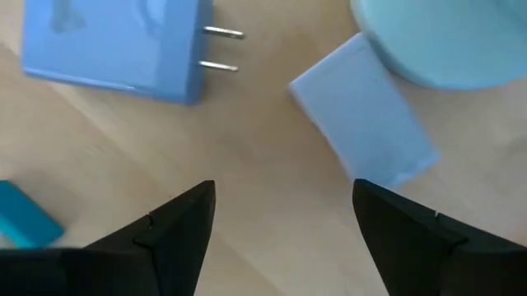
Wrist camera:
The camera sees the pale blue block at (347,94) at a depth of 0.108 m.
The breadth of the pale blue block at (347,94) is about 0.034 m.
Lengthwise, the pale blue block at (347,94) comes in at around 0.061 m.
